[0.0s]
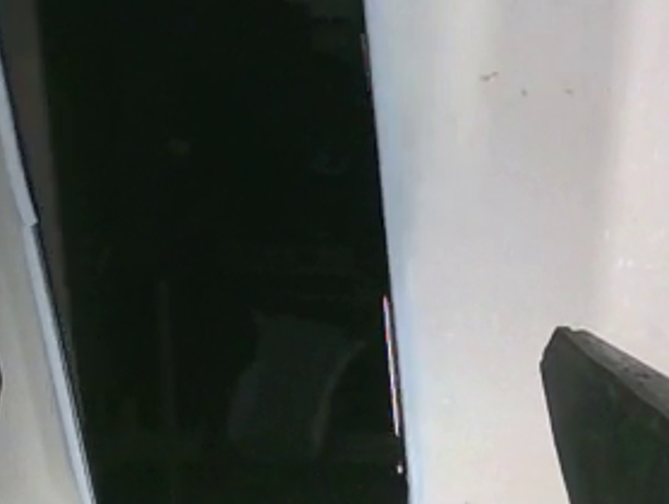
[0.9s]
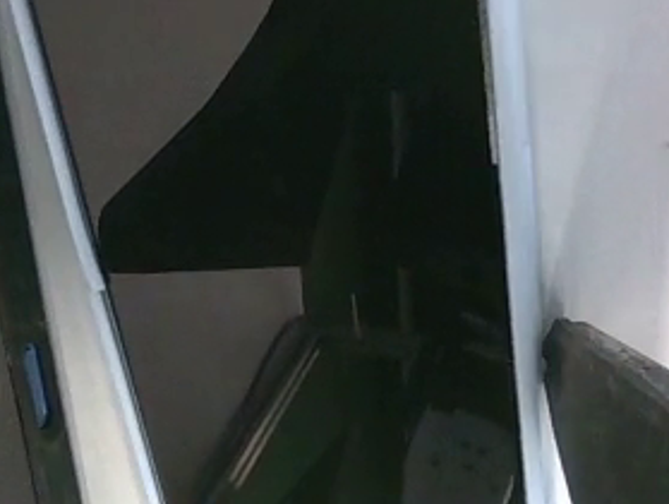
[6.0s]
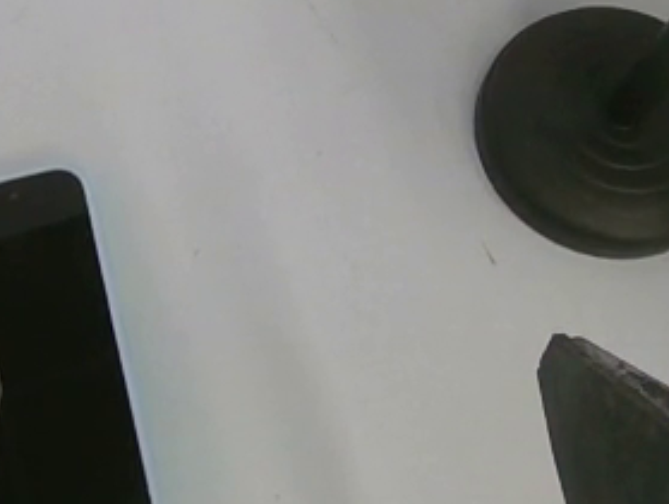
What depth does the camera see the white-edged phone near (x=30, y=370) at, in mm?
I'd say 344 mm.
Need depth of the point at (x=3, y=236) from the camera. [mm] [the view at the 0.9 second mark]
The camera is 170 mm from the point at (x=3, y=236).
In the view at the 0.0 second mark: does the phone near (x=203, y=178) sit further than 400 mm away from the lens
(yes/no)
No.
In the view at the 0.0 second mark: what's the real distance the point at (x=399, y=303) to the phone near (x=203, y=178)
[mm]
Straight line: 51 mm.
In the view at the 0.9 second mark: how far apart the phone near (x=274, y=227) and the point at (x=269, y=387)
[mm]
Approximately 31 mm.
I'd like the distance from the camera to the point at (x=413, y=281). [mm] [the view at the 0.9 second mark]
About 150 mm from the camera.
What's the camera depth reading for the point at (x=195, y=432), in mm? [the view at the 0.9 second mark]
Estimated at 174 mm.
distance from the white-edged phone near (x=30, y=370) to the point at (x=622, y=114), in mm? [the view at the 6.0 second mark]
About 255 mm.
